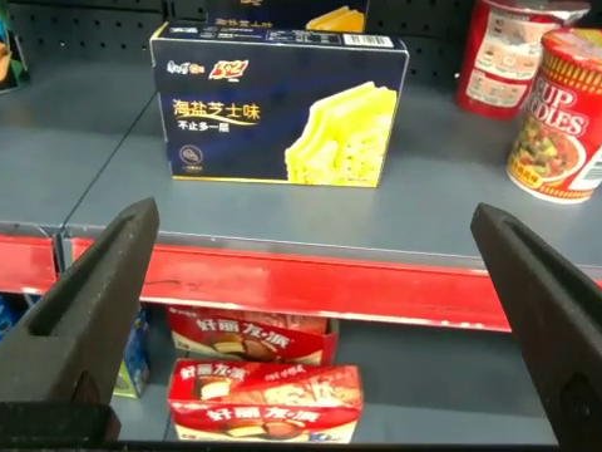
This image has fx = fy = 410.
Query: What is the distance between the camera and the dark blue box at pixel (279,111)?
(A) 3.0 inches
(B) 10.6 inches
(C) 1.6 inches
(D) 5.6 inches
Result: (B) 10.6 inches
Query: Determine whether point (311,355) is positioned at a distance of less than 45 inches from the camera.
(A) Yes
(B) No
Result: (A) Yes
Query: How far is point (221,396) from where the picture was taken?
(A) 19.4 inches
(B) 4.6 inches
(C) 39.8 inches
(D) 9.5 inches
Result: (A) 19.4 inches
